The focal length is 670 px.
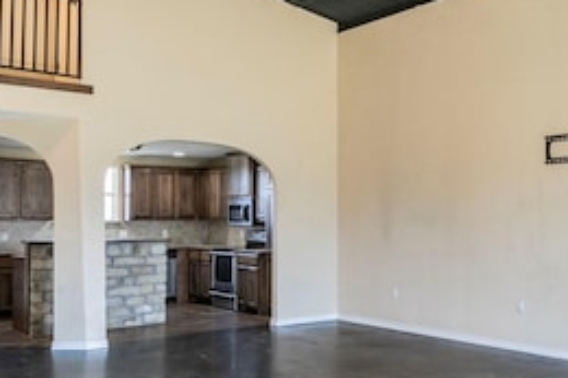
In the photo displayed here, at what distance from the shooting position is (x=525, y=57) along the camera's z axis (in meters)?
6.94

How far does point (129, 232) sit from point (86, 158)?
3.96 m

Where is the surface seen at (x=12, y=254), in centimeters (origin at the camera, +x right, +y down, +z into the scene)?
(-369, 97, 1057)

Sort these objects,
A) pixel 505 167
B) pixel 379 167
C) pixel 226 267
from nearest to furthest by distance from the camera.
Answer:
pixel 505 167 < pixel 379 167 < pixel 226 267

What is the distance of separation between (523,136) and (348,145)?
307cm

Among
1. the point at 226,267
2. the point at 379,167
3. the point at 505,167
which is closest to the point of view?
the point at 505,167

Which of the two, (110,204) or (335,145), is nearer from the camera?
(335,145)

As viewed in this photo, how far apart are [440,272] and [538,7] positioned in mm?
3243

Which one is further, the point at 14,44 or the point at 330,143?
the point at 330,143

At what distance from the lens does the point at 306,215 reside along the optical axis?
9428mm

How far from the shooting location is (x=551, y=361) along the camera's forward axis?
245 inches

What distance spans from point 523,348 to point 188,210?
7111mm

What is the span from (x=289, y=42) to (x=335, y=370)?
4.80 meters

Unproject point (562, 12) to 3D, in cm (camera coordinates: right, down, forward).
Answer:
(282, -182, 653)

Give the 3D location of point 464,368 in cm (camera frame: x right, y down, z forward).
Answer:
(173, 173, 619)

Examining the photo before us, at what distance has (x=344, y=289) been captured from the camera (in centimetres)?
954

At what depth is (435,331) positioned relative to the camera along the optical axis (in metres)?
7.97

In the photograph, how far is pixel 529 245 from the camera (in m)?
6.79

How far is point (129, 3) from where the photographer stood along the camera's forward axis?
27.2 ft

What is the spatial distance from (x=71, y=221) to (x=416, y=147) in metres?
3.98

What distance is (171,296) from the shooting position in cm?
1234

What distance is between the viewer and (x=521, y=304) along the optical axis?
6.87 m

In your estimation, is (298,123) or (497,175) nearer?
(497,175)
